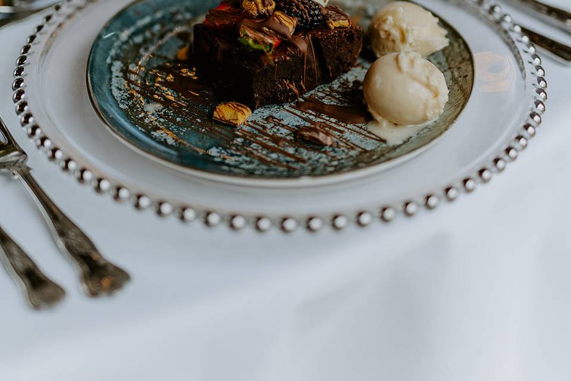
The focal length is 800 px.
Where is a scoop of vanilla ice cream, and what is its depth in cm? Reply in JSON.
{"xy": [404, 89], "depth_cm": 50.2}
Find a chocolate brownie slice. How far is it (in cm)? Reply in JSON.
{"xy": [275, 65], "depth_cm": 52.3}
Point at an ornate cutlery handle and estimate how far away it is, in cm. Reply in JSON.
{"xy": [75, 243], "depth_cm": 41.8}
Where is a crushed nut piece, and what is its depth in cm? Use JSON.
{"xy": [314, 136], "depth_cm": 49.2}
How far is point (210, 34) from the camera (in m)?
0.54
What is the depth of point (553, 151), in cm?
48.9
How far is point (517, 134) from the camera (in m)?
0.46
